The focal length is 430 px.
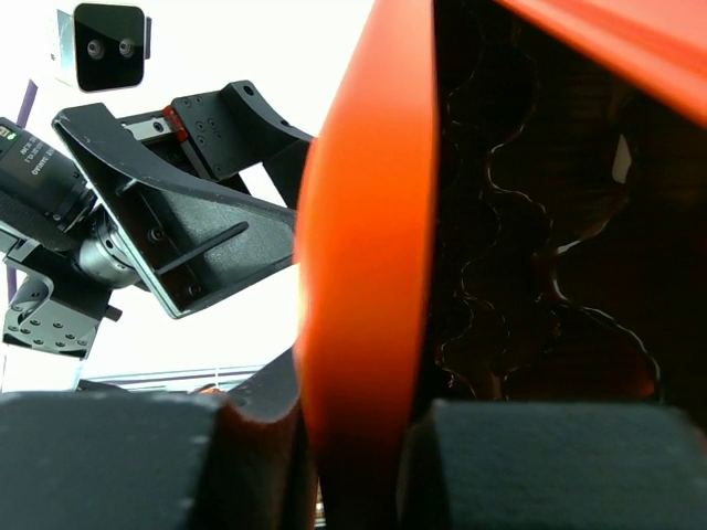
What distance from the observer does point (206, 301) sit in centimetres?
20.1

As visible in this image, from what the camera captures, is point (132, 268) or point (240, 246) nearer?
point (240, 246)

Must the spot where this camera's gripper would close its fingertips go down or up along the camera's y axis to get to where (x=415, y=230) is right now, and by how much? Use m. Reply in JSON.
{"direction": "up", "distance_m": 0.022}

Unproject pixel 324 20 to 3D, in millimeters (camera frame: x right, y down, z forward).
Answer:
(-38, -303, 532)

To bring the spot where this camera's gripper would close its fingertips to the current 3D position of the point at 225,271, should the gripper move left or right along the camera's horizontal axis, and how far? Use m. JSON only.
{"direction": "left", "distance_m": 0.056}

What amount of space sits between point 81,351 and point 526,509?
14.26 inches

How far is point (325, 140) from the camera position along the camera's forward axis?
0.06 meters

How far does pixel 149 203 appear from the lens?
19.4 centimetres

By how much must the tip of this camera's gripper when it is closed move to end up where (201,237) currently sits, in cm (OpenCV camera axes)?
(-6.5, -3.0, 4.2)

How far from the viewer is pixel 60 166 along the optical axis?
0.25 meters

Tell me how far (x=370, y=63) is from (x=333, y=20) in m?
0.54

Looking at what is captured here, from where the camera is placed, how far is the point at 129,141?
0.610 feet

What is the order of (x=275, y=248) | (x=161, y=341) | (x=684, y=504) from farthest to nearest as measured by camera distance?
(x=161, y=341), (x=275, y=248), (x=684, y=504)

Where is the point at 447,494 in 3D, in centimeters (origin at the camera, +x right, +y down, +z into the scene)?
(0.8, 2.1, 3.9)

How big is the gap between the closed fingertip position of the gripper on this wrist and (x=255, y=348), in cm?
75.9

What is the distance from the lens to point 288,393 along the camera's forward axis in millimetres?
79

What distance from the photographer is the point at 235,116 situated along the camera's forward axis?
0.868 feet

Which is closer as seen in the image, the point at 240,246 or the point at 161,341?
the point at 240,246

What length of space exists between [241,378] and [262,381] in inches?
32.91

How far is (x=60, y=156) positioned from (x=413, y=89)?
0.27m

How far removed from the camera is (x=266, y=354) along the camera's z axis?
34.62 inches

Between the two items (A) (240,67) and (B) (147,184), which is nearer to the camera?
(B) (147,184)

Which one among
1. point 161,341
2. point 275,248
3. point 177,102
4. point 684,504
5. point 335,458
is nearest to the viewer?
point 684,504

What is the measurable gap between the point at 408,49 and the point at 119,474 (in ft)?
0.23

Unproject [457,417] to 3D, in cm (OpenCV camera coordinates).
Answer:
(0.9, 1.4, 3.9)

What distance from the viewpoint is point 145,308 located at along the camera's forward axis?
782 mm

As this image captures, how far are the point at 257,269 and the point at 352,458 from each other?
13.3cm
